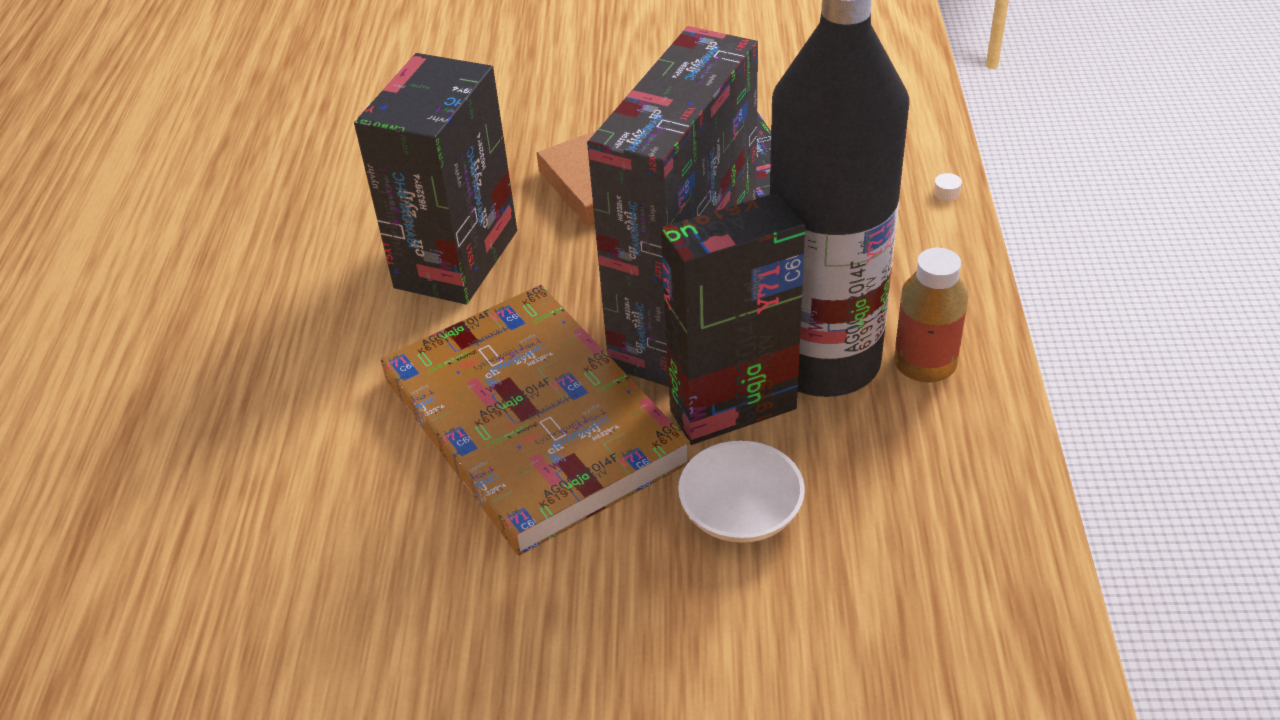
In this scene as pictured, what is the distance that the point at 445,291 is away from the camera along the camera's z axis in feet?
3.554

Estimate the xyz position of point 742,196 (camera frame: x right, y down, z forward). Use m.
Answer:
(0.079, -0.125, 1.023)

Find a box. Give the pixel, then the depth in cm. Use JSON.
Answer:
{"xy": [668, 179], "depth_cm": 87.5}

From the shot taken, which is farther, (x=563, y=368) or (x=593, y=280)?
(x=593, y=280)

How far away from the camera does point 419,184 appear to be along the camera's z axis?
1009 millimetres

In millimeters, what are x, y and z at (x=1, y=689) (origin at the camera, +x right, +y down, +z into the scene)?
(-406, 209, 848)

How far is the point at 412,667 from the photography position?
84.4 centimetres

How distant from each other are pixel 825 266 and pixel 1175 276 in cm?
178.7

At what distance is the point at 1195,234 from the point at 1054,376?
502mm

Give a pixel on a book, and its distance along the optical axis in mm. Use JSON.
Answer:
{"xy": [534, 417], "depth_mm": 962}

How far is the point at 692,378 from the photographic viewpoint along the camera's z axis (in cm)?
91.8

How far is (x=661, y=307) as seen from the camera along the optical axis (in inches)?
37.48

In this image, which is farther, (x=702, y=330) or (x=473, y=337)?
(x=473, y=337)

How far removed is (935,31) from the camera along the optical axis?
1.344 metres

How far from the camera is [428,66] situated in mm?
1037

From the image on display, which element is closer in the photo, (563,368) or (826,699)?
(826,699)

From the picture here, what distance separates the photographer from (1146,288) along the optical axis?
2447mm

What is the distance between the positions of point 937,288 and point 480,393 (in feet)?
1.110

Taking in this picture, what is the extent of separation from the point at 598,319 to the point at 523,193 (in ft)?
0.599
